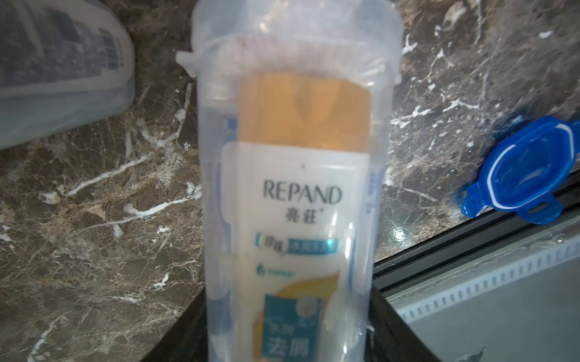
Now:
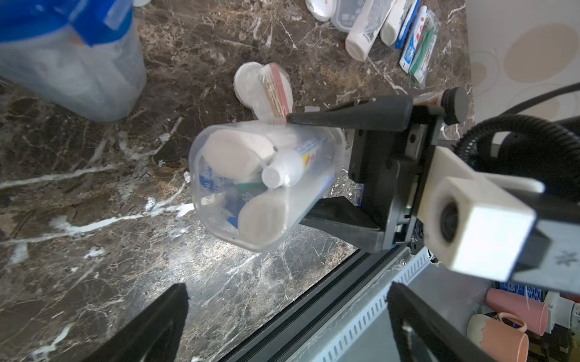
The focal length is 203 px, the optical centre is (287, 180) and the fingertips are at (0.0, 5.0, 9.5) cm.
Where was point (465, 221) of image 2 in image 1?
out of view
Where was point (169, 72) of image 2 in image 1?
[155, 19]
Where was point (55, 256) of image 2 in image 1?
[138, 232]
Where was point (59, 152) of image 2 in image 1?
[101, 152]
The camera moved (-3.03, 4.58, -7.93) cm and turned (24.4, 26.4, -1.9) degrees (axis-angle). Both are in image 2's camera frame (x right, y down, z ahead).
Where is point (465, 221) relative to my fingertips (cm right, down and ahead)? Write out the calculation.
Match in image 1: out of view, so can't triangulate
Estimated depth ≈ 8.2 cm
Right of the camera ≈ 7.2 cm
Down from the camera ≈ 1.5 cm
From the fingertips = (right, down, depth) − fingertips = (7.2, 1.5, 8.2) − (0.0, 5.0, 9.5) = (7.2, -3.5, -1.3) cm
If I closed now, would that point be between the fingertips? no
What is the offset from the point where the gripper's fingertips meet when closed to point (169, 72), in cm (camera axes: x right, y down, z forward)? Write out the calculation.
Match in image 1: (155, 19)
Lens distortion: small
Corrected for the turn = (155, 19) rotated by (-24.4, -26.4, 1.9) degrees = (33, 82)
Disparity in x = 33 − 169 = -136 px
Pixels from centre = 33 − 287 = -254 px
Depth = (focal length × move right − pixels from centre × move ahead) ÷ disparity = (203 × (-3.03) − (-254) × (-7.93)) ÷ (-136) = (-615.09 − 2014.22) ÷ (-136) = -2629.31 ÷ (-136) = 19.3 cm
Right of the camera ≈ -11.2 cm
Down from the camera ≈ -9.7 cm
From the fingertips = (right, down, depth) − fingertips = (-11.2, -9.7, 19.3) − (0.0, 5.0, 9.5) = (-11.2, -14.7, 9.8) cm
If I closed now, would that point be between the fingertips? no
